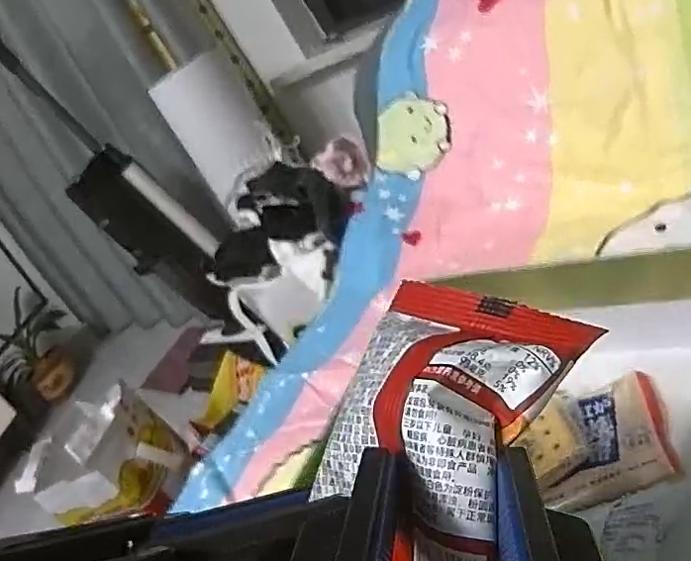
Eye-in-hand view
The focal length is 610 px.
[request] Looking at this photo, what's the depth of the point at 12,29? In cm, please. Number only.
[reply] 143.5
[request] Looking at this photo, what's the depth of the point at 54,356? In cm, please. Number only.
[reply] 211.3
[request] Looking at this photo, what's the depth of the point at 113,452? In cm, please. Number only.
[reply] 89.5
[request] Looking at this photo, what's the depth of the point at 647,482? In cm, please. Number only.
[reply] 24.3
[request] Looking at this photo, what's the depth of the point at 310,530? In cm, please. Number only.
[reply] 9.5
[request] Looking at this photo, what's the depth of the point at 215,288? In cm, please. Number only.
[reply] 142.4
